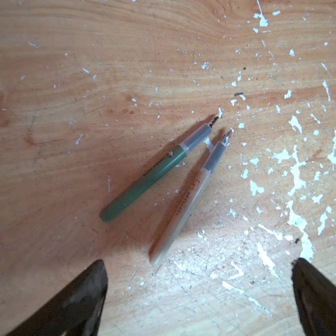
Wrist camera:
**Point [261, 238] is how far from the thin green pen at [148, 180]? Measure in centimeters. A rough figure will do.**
12 cm

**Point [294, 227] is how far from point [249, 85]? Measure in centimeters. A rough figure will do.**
14 cm

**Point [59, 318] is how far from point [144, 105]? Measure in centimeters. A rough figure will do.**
14 cm

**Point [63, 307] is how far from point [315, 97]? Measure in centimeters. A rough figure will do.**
26 cm

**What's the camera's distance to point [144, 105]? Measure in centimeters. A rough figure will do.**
17 cm

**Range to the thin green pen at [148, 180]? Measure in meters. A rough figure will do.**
0.16 m

